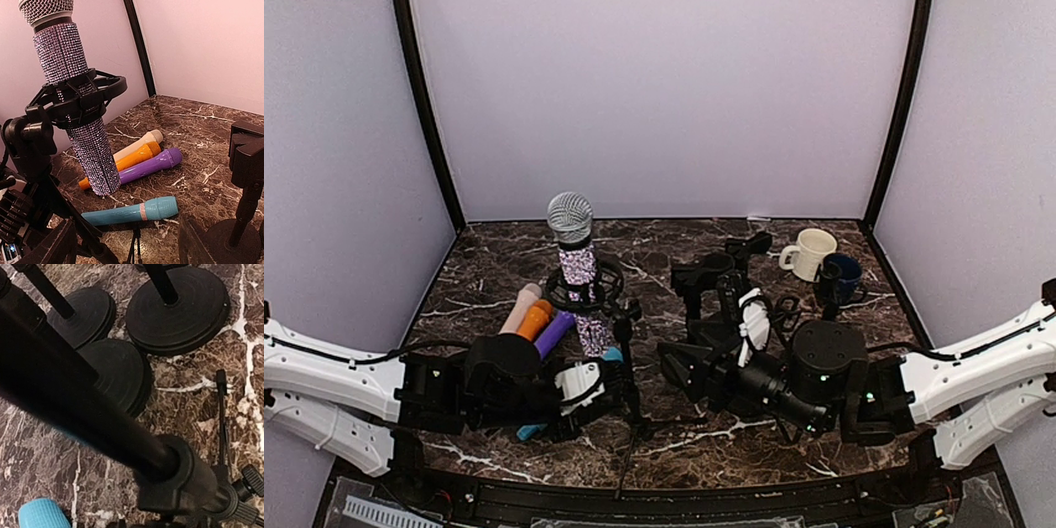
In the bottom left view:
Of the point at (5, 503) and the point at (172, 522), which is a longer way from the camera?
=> the point at (5, 503)
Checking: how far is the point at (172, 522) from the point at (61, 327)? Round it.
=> approximately 12 in
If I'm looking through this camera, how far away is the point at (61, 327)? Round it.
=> approximately 14 in
